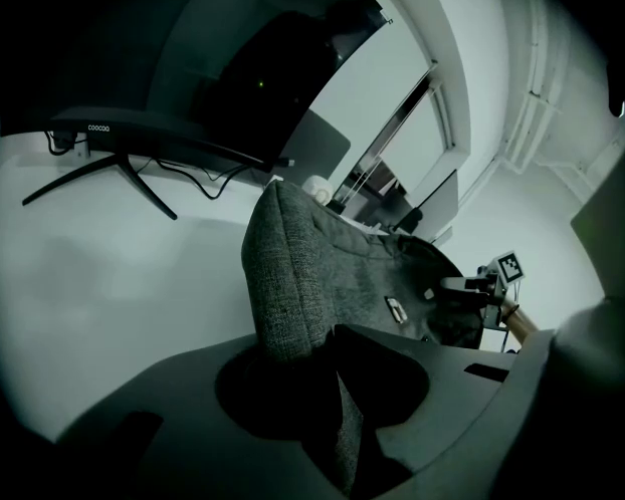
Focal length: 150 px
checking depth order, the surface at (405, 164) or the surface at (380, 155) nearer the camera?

The surface at (380, 155)

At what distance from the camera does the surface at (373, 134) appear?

596 millimetres

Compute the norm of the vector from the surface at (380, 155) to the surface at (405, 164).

299 millimetres

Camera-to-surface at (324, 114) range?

459 millimetres

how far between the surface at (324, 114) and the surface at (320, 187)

430 millimetres

